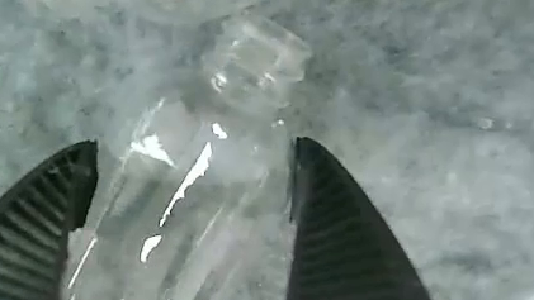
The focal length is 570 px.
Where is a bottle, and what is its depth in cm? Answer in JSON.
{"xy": [201, 180], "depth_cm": 15.1}
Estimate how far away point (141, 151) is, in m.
0.155
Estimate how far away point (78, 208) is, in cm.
11.6
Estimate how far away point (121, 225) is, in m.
0.162
